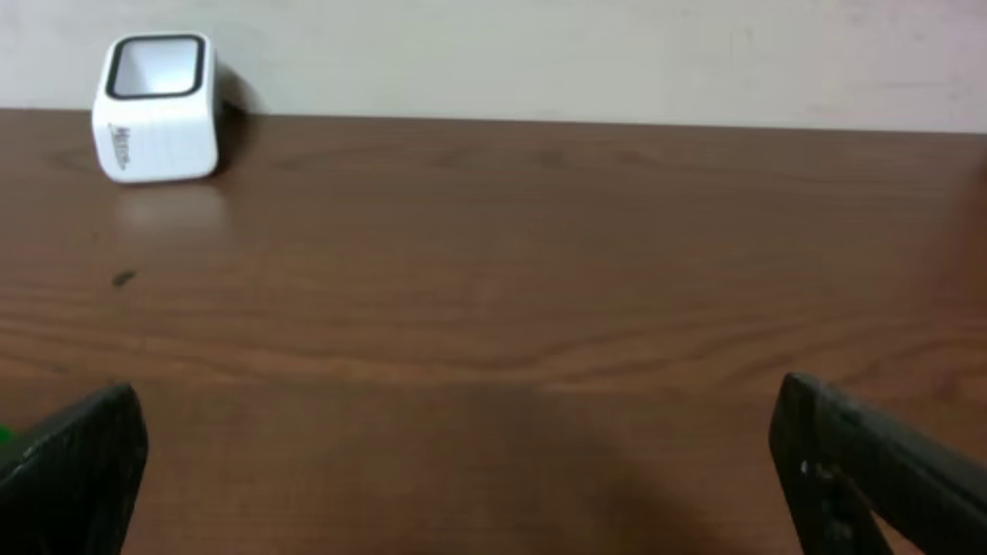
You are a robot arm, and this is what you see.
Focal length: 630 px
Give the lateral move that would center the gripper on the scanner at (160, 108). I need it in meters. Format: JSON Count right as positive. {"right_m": -0.219}
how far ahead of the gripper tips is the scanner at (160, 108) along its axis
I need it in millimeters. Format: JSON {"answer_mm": 383}
